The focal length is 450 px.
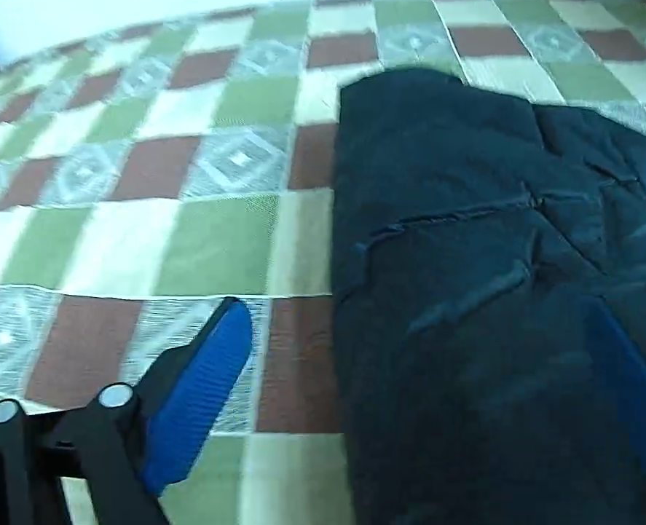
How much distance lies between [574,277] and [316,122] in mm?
339

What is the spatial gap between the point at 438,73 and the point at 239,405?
263mm

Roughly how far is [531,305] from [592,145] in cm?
12.4

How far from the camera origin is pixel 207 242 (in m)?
0.36

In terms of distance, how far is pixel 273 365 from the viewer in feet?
0.92

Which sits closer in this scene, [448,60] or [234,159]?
[234,159]

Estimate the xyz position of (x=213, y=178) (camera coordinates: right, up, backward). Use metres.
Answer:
(-0.107, 0.077, -0.416)

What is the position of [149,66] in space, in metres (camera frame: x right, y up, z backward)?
(-0.281, 0.282, -0.609)

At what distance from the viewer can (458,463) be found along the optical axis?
136 mm

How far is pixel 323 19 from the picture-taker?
0.62 metres

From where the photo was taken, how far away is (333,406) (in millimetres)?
251

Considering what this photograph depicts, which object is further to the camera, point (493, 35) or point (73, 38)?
point (73, 38)

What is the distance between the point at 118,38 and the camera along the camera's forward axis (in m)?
0.73

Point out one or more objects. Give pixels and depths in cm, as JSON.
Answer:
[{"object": "checked bedspread", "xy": [78, 236], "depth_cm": 39.0}, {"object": "black puffy jacket", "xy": [513, 293], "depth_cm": 16.8}]

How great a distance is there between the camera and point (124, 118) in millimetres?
521

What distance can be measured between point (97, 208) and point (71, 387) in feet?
0.64

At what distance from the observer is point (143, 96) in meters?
0.55

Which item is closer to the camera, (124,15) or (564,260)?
(564,260)
